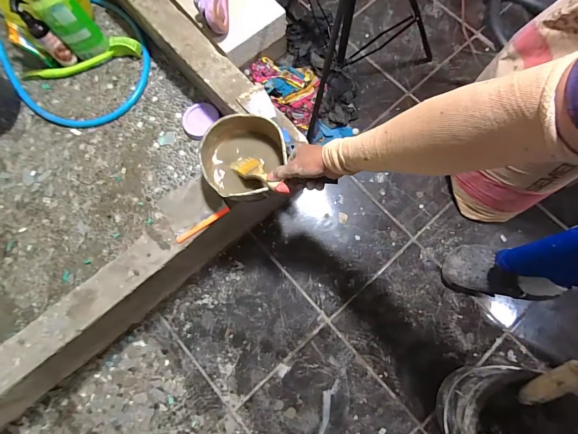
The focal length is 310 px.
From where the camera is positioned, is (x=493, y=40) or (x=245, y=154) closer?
(x=245, y=154)

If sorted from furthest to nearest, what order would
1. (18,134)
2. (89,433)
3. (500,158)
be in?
(18,134) → (89,433) → (500,158)

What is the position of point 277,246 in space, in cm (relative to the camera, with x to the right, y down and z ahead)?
(-2.9, 7.6, 82.4)

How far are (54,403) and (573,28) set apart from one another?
4.146ft

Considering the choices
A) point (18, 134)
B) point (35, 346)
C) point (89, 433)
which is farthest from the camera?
point (18, 134)

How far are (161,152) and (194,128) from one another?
10.6 cm

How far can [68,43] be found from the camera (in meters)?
0.83

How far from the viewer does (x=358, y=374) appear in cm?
74.3

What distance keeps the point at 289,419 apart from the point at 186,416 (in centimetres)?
24.0

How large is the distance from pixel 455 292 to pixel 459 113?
1.994 ft

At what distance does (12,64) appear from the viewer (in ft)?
2.97

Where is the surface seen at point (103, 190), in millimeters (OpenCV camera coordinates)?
(-469, -67, 792)

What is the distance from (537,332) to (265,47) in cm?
100.5

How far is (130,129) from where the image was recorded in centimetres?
83.2

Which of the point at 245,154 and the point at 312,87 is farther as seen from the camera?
the point at 312,87

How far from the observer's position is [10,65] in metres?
0.90

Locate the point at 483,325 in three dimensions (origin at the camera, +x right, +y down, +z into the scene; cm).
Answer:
(47.1, 26.3, 75.9)

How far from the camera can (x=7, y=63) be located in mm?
907

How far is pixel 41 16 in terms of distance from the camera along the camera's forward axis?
29.63 inches

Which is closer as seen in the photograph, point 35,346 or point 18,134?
point 35,346

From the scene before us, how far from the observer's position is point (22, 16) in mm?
748

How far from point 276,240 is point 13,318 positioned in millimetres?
630

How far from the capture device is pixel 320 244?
0.82 meters
